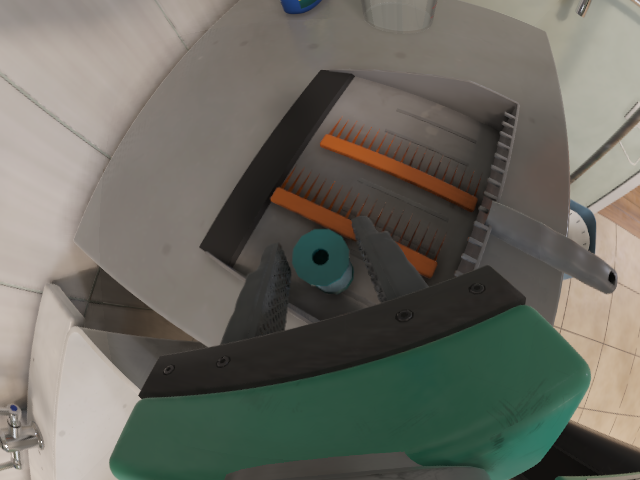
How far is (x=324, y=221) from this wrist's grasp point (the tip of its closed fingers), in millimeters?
45

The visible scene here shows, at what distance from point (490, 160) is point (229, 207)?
0.252 metres

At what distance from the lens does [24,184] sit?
0.218m

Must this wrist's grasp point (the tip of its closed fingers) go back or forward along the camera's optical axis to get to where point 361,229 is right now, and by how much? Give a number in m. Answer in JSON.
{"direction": "back", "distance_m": 0.029}

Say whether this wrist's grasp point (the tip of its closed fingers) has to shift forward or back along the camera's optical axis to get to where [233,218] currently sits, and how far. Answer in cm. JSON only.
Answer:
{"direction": "forward", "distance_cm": 6.3}

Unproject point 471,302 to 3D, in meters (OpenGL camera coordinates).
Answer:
(0.037, -0.015, -0.061)

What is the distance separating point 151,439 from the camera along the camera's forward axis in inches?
1.82

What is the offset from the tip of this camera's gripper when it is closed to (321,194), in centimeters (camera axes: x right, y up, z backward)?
(0.1, 4.4, -5.4)

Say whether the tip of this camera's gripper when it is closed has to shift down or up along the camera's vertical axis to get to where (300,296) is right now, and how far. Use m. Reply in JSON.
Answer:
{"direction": "down", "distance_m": 0.040}

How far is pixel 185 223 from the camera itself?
0.860 feet

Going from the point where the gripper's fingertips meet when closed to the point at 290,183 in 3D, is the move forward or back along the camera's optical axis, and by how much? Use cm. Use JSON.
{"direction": "forward", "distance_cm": 6.2}

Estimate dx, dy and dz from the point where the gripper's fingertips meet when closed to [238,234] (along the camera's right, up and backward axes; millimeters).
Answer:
(-72, 9, -55)

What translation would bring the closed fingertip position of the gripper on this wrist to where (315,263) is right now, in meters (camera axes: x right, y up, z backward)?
(-0.003, -0.009, 0.021)

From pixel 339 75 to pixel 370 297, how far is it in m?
0.238

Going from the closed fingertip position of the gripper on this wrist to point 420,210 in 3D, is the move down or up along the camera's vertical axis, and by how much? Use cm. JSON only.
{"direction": "up", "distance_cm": 2.9}

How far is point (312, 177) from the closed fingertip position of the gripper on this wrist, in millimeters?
85

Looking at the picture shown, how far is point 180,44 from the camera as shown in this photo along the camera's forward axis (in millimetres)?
373

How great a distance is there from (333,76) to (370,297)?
23.9cm

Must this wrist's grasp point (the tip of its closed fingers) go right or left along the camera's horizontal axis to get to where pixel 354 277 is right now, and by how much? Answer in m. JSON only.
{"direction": "right", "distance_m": 0.027}

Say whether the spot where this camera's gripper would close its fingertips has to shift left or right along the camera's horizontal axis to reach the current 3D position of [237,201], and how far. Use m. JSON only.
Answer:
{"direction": "left", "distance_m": 0.078}
